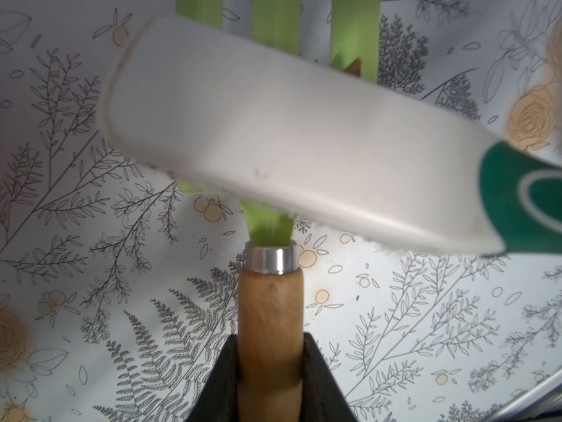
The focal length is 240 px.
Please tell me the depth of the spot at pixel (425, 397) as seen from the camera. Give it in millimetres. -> 163 millimetres
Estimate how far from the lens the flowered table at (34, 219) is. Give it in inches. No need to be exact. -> 5 inches
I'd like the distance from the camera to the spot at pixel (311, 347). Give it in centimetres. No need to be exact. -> 8 centimetres
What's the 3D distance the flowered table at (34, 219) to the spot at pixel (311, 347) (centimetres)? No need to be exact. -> 16 centimetres
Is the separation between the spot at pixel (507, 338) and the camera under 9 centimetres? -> no
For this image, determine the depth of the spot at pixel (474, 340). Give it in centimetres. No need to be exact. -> 16 centimetres
